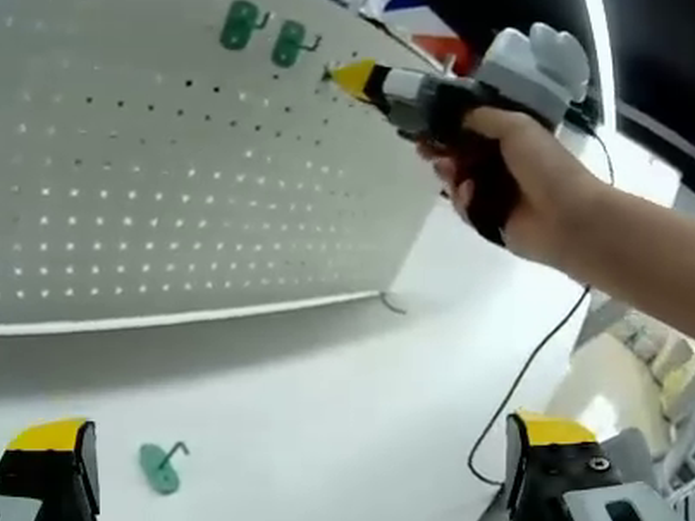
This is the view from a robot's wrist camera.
Between pixel (580,64) and the white table at pixel (310,415), the nearer to the camera turns out to be pixel (580,64).
Pixel (121,74) appears at a camera distance of 206 mm.
From the viewpoint of this photo, the spare green hook at pixel (160,465) is 225 mm away.
The z-distance from the camera to pixel (61,109) is 187 mm.
Looking at pixel (239,40) and pixel (578,274), the camera sits closer to pixel (578,274).
From the viewpoint of this photo, pixel (362,9) is 2357 mm away.
The depth of pixel (537,14) is 2714 mm.
A string stretched from the white table at pixel (310,415) to pixel (580,64) would measure 388 mm.
